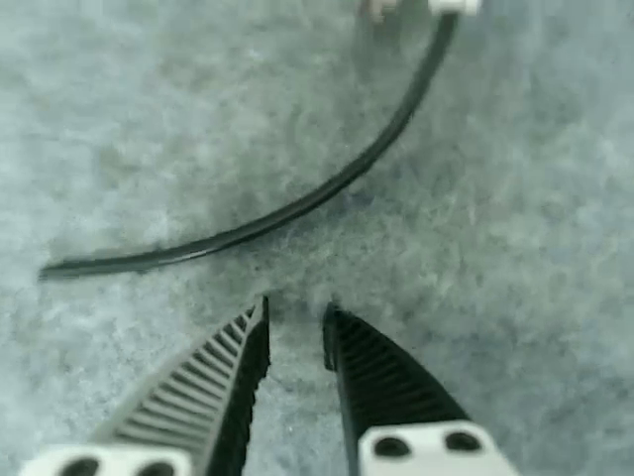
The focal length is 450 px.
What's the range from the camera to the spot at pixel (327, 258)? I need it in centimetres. 10.3cm
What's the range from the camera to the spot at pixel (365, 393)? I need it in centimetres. 8.8cm
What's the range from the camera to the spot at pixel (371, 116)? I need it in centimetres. 9.7cm
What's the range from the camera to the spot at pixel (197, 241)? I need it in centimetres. 10.0cm
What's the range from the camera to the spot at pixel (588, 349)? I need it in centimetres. 10.9cm
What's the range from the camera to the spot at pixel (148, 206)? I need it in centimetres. 10.0cm
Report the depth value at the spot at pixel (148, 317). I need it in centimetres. 10.6cm
